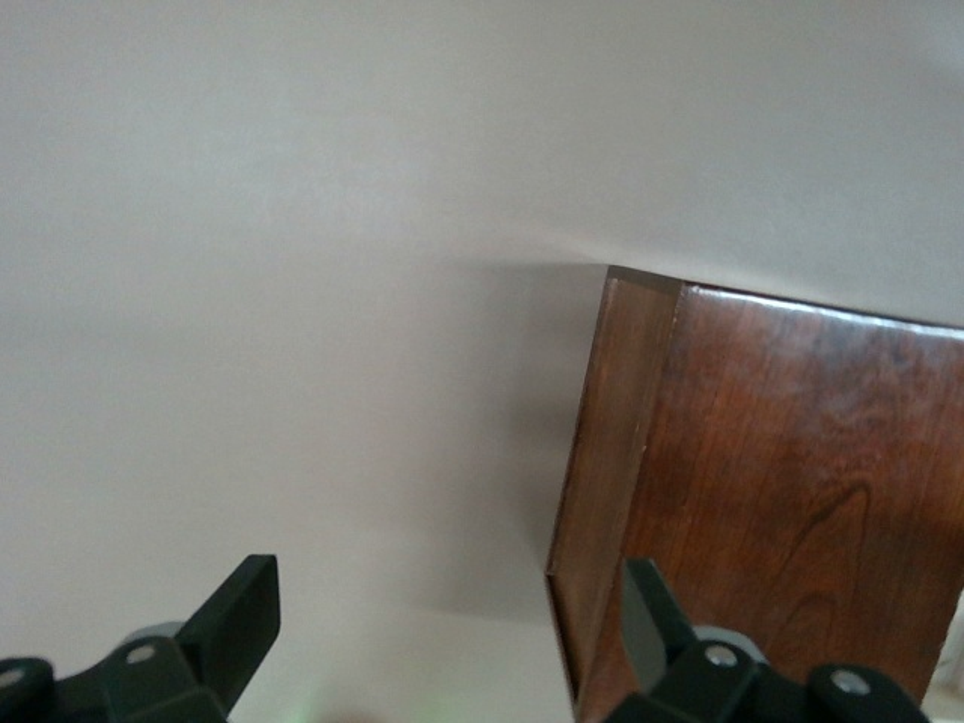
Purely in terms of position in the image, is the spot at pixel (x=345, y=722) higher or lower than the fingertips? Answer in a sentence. In the image, the spot at pixel (x=345, y=722) appears lower than the fingertips.
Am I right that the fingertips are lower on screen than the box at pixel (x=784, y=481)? Yes.
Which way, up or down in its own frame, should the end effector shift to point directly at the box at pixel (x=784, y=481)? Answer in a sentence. For pointing at the box at pixel (x=784, y=481), the required vertical shift in the gripper frame is down.
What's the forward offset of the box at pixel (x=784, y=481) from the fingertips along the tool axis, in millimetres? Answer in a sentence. The approach-axis offset between the TCP and the box at pixel (x=784, y=481) is 238 millimetres.
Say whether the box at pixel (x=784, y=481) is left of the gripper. No
